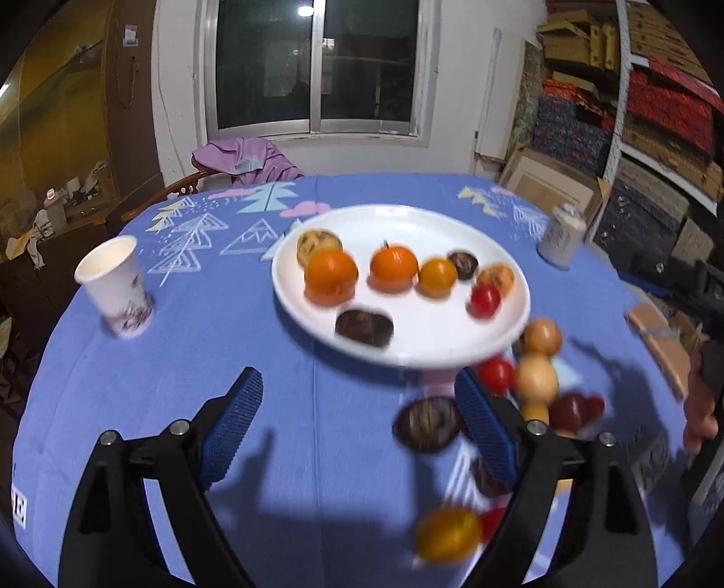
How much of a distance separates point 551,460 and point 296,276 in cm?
25.0

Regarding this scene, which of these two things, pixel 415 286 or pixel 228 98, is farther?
pixel 228 98

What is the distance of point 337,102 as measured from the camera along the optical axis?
1.16 m

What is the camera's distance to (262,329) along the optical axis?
23.4 centimetres

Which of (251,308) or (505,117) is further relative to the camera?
(505,117)

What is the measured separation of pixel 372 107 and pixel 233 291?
4.552ft

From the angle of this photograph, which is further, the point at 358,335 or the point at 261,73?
the point at 261,73

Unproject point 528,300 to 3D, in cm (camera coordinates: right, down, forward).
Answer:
(15.9, 0.2, 22.4)

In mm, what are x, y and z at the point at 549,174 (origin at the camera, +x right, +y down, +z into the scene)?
(954, -617, 1042)

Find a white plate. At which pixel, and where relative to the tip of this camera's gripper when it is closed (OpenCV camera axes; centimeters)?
(430, 235), offset (9.4, -11.5, 21.5)

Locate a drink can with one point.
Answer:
(564, 235)

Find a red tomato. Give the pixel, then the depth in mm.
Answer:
[485,300], 230 mm

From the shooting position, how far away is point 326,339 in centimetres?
18.5

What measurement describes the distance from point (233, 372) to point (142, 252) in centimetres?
29.5

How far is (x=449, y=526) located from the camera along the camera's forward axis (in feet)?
0.32

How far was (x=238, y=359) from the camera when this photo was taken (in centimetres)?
20.7

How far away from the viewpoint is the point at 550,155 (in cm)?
107.8

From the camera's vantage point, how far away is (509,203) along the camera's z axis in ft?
1.71

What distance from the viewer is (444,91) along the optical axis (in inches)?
42.62

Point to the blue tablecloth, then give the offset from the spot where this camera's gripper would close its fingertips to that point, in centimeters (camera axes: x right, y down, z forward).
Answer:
(180, 362), offset (-15.0, 1.9, 6.8)

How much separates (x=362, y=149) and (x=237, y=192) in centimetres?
97.5

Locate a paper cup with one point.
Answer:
(115,284)
